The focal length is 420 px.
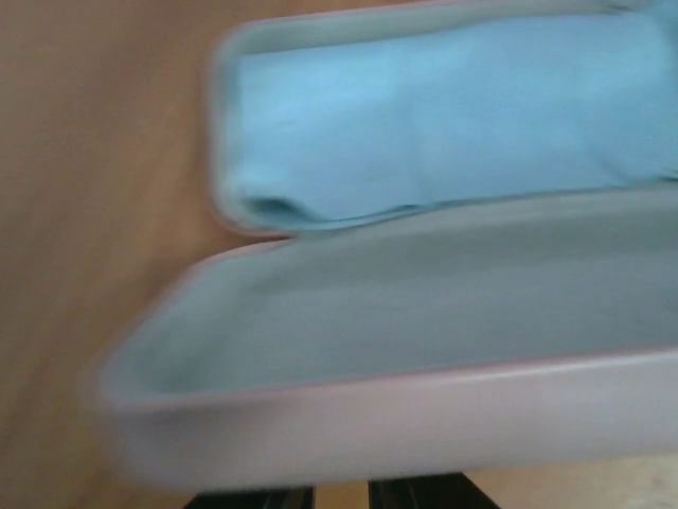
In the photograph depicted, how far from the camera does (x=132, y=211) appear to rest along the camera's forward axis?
13.2cm

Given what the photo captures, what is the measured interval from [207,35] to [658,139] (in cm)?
15.2

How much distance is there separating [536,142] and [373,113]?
5.2cm

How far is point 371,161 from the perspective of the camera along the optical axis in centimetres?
13.0

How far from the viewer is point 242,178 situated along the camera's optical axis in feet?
0.430

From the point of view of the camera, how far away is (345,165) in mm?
130

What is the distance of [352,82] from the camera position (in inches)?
5.35

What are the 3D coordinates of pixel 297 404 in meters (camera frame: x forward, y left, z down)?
(0.059, 0.006, 0.021)

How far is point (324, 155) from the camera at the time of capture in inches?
5.18

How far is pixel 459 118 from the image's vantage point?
13.2cm

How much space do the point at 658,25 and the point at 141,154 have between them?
0.175 m

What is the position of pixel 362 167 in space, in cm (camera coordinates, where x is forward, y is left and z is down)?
(13.0, -0.9, -2.8)

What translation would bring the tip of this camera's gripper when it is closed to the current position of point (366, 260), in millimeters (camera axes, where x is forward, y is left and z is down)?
(27, -8, -33)

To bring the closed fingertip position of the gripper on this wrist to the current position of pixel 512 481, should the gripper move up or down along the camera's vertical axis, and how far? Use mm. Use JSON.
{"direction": "down", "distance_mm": 25}

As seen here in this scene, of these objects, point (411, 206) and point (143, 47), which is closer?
point (411, 206)

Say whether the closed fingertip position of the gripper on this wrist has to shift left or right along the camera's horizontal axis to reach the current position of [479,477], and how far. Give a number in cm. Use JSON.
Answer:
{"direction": "right", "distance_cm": 3.7}

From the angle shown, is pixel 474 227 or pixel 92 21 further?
pixel 92 21

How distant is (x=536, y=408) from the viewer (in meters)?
0.062

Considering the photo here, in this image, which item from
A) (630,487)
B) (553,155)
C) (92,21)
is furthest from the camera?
(92,21)

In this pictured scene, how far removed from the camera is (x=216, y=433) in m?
0.061

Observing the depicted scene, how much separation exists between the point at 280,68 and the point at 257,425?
0.393 feet

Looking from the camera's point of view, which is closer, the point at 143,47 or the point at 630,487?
the point at 630,487

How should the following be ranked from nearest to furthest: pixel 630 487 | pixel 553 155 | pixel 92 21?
pixel 630 487, pixel 553 155, pixel 92 21

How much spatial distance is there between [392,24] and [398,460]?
136 millimetres

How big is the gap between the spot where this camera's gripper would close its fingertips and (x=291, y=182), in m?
0.068

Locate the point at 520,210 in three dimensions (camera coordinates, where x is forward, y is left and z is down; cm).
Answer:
(12.7, -5.7, -1.4)

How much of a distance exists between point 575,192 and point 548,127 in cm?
2.2
